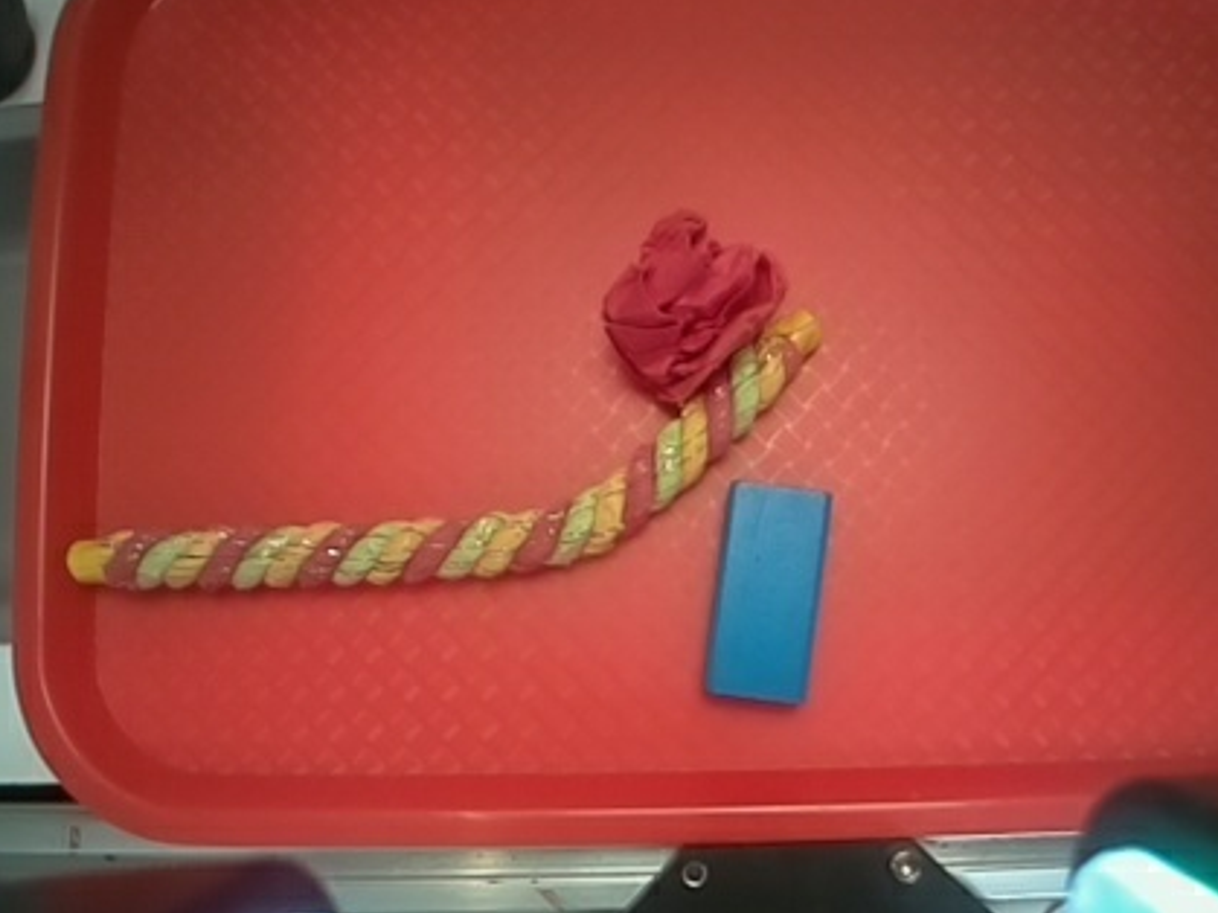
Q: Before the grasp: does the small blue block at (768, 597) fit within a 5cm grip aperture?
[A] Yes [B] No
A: [A] Yes
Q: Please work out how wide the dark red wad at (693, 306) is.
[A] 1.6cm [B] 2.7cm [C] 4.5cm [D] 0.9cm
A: [C] 4.5cm
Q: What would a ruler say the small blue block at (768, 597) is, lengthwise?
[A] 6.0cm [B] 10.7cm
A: [A] 6.0cm
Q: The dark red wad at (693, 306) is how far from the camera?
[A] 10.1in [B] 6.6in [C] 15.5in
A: [A] 10.1in
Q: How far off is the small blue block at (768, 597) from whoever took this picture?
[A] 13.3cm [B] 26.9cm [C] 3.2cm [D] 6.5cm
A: [B] 26.9cm
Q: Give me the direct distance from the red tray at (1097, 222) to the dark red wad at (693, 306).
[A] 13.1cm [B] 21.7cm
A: [A] 13.1cm
